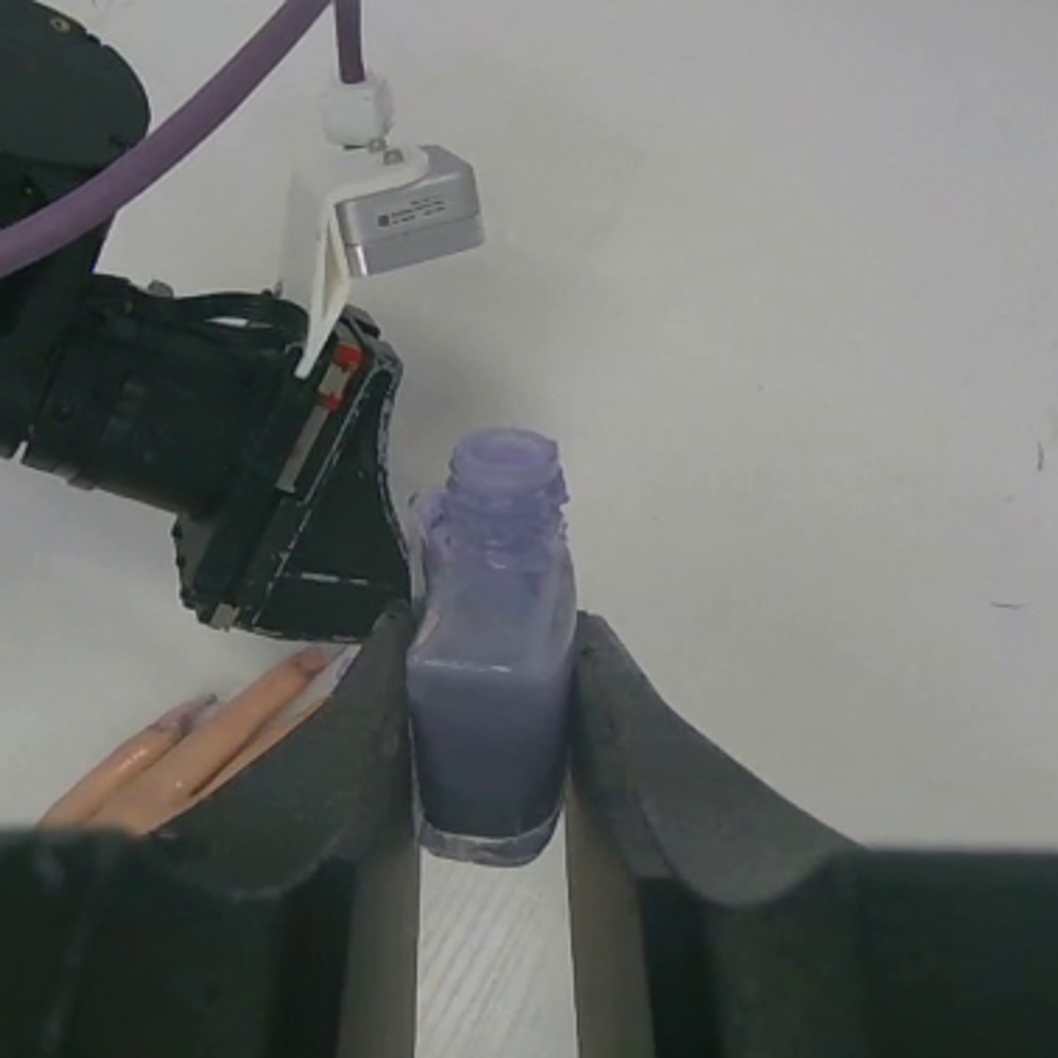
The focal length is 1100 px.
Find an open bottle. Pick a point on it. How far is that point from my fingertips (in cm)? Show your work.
Where the fingertips would meet: pixel (499, 643), depth ~ 14.9 cm
Open bottle: pixel (494, 653), depth ~ 11.7 cm
Ahead = object depth - fingertip depth = 11.7 - 14.9 = -3.2 cm
Right of the fingertips ~ 0.0 cm
Down from the fingertips ~ -0.3 cm
Distance = sqrt(ahead**2 + right**2 + down**2) = sqrt((-3.2)**2 + 0.0**2 + (-0.3)**2) = 3.2 cm
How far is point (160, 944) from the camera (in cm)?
4.2
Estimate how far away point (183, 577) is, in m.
0.335
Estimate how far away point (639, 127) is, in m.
0.541
